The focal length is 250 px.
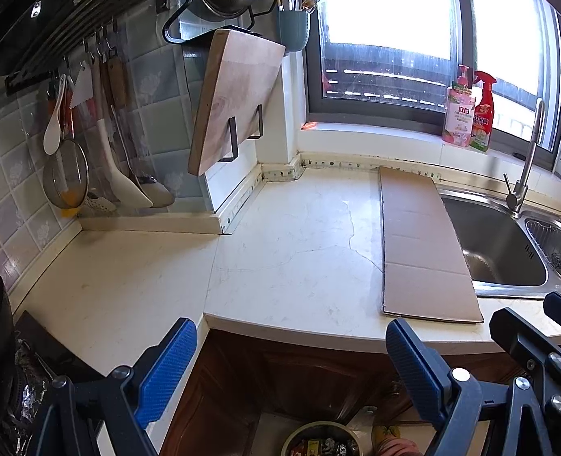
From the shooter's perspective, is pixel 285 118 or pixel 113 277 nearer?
pixel 113 277

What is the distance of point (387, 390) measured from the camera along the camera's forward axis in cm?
36.6

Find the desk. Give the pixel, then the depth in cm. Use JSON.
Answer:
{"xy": [290, 262], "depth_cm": 40.8}

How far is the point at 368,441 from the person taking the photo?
0.64m

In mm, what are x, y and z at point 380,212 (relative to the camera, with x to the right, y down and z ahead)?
(216, -37, 515)

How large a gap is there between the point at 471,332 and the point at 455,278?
10.2 cm

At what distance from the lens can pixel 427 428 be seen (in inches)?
23.71

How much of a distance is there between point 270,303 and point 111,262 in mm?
372

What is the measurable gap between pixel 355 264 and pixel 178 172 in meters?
0.36

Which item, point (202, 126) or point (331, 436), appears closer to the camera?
point (202, 126)

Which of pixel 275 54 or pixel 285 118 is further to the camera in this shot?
pixel 285 118

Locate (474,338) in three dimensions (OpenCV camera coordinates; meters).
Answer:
(0.270, 0.145, 0.245)

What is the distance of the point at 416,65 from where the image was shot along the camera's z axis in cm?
61.9

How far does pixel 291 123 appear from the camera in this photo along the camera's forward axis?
2.153ft

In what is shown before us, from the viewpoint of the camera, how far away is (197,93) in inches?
13.61

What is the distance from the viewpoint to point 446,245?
399 mm

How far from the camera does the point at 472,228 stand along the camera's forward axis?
0.60 metres

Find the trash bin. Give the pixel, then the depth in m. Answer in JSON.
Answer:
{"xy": [322, 455], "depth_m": 0.568}

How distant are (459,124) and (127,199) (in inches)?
35.37
